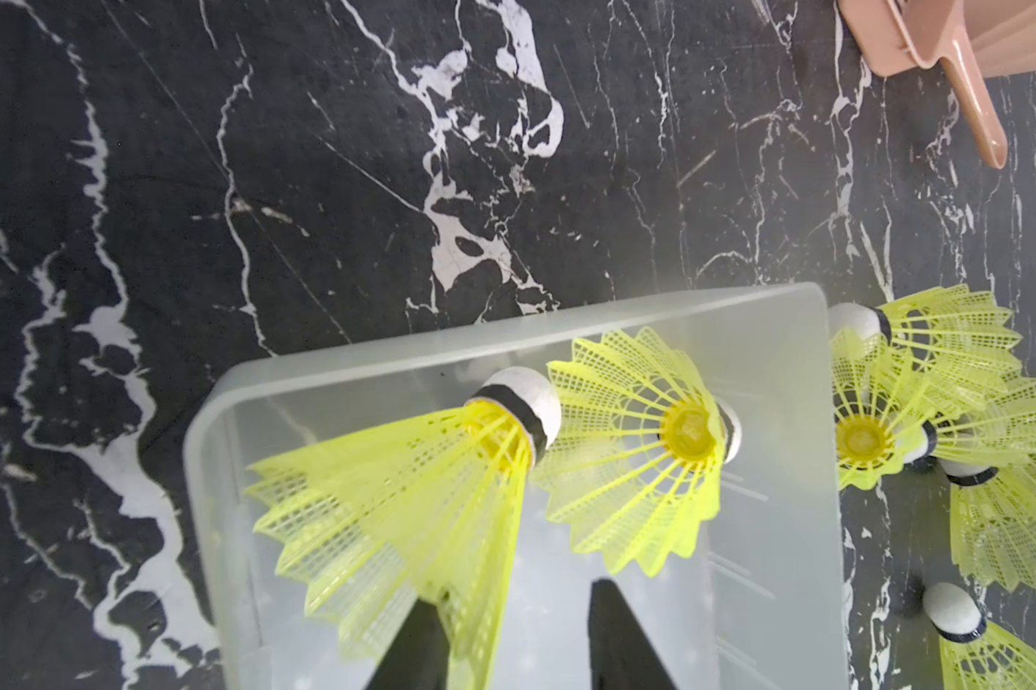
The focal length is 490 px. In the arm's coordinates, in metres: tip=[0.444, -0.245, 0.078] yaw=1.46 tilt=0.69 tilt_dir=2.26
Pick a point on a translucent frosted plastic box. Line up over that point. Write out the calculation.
Translucent frosted plastic box: pixel (740, 609)
Going straight down, the gripper lands at: (419, 507)
Gap right in the image ≈ 0.129 m
Gap up in the image ≈ -0.056 m
Image right, in the arm's axes = (cos(yaw), sin(yaw)) = (cos(1.46), sin(1.46)) = (0.111, 0.994)
Image up, in the arm's axes = (-sin(yaw), cos(yaw)) = (-0.994, 0.111)
Move = gap right × image right + gap up × image up = 0.129 × (0.111, 0.994) + (-0.056) × (-0.994, 0.111) = (0.070, 0.122) m
New position = tip + move = (0.444, -0.245) + (0.070, 0.122) = (0.514, -0.123) m
Distance to move = √(0.070² + 0.122²) = 0.141 m
Lined up already (within 0.02 m)? 0.141 ≥ 0.02, so no
